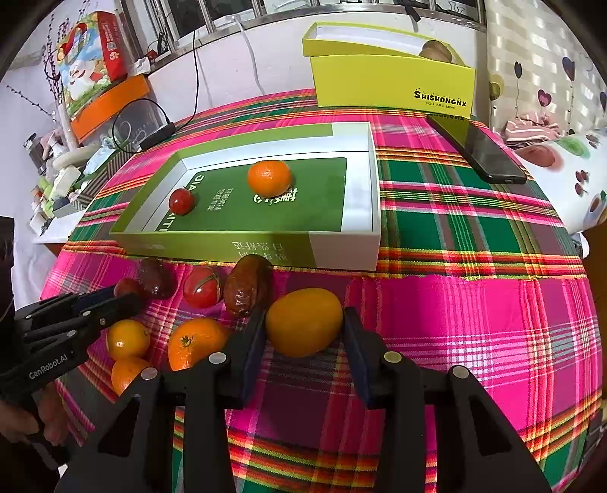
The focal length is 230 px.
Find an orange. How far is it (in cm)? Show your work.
Pixel: (268, 178)
Opposite edges: (247, 182), (291, 174)
Size in pixels = sqrt((291 - 247)**2 + (182 - 174)**2) = 45 px
Real size ~ 3.7 cm
Distance = focal length * real size / size in pixels = 230 * 3.7 / 45 = 18.9 cm
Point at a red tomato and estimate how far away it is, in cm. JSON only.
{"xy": [201, 286], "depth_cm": 13.6}
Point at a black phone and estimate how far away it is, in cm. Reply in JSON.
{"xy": [485, 156], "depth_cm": 18.5}
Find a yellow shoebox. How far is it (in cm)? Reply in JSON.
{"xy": [361, 64], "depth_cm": 26.1}
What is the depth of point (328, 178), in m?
0.205
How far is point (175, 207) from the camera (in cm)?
20.5
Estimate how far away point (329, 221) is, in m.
0.174
